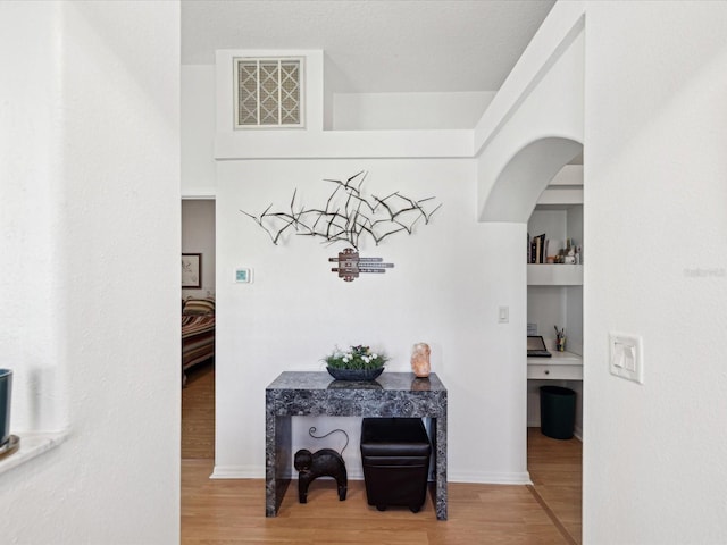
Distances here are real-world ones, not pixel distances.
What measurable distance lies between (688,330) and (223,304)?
8.31 feet

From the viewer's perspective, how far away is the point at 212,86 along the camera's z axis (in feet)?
9.68

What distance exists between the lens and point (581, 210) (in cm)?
337

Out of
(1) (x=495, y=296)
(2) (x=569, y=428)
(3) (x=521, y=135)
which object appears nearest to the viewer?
(3) (x=521, y=135)

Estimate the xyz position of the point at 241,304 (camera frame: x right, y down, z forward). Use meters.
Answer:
(-0.85, 0.23, 2.73)

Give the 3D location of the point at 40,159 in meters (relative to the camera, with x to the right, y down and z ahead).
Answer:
(-0.53, -0.18, 0.64)

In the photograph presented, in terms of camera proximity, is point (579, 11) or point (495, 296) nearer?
point (579, 11)

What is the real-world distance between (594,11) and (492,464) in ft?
8.53

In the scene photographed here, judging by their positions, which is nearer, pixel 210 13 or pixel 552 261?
pixel 210 13

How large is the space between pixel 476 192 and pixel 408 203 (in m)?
0.47

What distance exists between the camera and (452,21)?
2.38 m

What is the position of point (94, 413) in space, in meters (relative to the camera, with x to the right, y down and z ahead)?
(-0.50, 0.26, 0.73)

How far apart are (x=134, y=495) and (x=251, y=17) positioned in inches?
99.3

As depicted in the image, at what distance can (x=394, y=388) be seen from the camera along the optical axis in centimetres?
235

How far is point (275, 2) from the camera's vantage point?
2225 millimetres

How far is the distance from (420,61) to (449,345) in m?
2.00

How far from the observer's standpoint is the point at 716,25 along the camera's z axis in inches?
29.2

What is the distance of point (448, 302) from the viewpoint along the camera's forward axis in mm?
2723

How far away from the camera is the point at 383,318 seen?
8.95ft

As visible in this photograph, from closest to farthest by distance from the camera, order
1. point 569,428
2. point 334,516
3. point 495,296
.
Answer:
1. point 334,516
2. point 495,296
3. point 569,428

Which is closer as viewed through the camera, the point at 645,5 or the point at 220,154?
the point at 645,5

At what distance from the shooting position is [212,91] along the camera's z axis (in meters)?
2.95

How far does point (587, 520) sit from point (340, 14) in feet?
8.72
